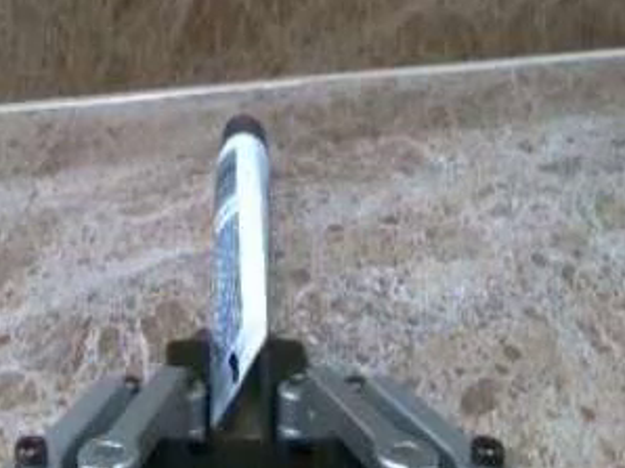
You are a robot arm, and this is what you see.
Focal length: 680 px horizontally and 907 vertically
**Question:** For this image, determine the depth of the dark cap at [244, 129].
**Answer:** about 10.7 in

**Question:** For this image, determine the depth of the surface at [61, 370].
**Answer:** about 8.4 in

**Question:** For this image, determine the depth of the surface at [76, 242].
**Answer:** about 10.0 in

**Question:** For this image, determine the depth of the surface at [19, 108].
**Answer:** about 12.0 in

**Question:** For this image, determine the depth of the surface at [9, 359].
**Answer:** about 8.5 in

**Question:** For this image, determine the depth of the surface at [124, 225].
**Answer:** about 10.3 in

